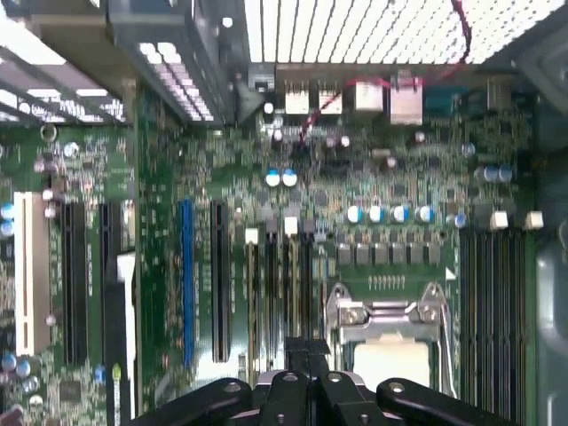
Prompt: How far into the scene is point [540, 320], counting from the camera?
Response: approximately 8.1 inches

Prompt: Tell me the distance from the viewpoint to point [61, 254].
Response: approximately 7.8 inches

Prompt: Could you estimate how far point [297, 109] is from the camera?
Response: approximately 7.4 inches

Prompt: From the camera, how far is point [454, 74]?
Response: approximately 6.9 inches

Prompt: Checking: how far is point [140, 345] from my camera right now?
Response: approximately 5.1 inches

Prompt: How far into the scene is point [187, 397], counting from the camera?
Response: approximately 3.8 inches

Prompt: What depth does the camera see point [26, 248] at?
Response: approximately 7.2 inches

